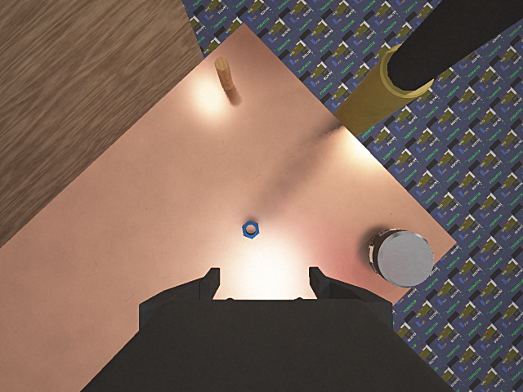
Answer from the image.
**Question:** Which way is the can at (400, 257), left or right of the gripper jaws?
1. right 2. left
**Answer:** 1

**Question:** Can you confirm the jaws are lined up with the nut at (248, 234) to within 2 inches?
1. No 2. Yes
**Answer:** 2

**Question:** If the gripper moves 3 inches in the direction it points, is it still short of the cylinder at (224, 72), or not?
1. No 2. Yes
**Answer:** 2

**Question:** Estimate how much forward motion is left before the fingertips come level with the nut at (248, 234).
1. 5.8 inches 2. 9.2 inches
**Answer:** 1

